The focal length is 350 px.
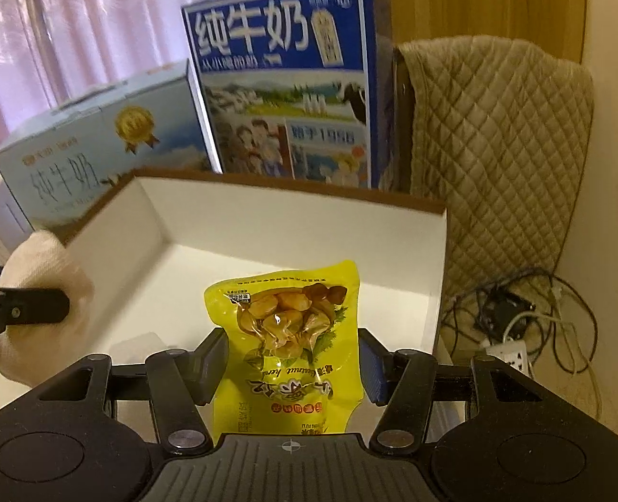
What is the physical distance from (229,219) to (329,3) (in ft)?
0.804

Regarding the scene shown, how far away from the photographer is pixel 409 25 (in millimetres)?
412

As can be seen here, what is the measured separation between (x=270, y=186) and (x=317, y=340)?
8.10 inches

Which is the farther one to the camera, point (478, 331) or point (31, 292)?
point (478, 331)

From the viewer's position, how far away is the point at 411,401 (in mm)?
71

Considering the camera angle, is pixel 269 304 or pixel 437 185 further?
pixel 437 185

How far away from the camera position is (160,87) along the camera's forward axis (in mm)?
335

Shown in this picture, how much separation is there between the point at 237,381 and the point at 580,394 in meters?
0.727

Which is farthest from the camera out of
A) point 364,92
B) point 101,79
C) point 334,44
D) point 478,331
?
point 101,79

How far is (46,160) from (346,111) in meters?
0.358

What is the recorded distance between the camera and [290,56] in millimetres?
333

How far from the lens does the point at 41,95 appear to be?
1.033 m

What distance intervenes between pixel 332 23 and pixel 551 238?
0.626m

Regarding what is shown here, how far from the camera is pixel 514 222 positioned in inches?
23.55

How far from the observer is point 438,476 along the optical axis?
47mm

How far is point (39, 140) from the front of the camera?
316 millimetres

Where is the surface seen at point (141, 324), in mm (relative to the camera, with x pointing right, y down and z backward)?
(-184, 82, -357)

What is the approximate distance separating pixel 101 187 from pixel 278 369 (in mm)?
371

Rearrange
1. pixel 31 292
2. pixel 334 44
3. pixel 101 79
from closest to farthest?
pixel 31 292
pixel 334 44
pixel 101 79

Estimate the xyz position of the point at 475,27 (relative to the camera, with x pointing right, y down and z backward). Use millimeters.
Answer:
(258, -337, -422)

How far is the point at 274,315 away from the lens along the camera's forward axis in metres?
0.150

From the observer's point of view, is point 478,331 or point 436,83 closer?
point 436,83

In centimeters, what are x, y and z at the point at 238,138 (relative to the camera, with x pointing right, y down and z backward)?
(-9.0, -14.5, -44.0)
